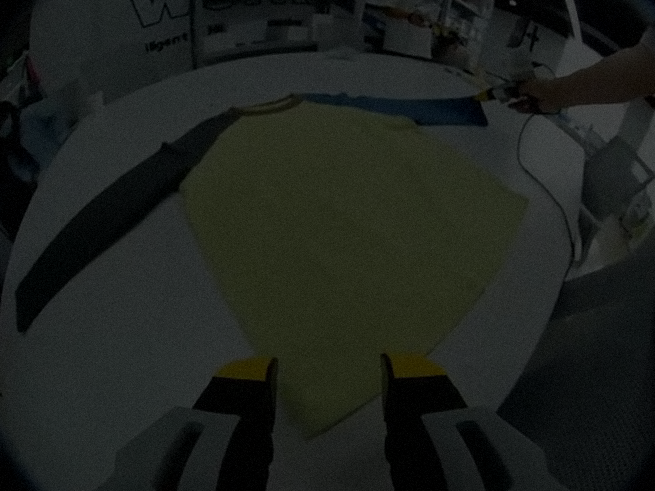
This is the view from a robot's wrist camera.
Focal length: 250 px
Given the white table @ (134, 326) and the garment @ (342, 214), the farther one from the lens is the garment.
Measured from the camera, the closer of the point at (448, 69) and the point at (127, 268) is the point at (127, 268).
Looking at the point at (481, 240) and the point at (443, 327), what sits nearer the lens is the point at (443, 327).
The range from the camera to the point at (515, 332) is 15.5 cm.
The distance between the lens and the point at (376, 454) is 10.5 cm.
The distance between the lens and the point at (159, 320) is 14.3 cm.
